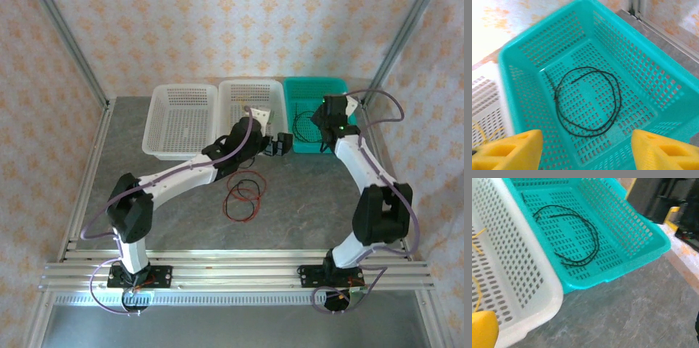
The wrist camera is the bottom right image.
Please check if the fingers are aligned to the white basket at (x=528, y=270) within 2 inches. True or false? false
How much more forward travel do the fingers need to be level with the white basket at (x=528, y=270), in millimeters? 174
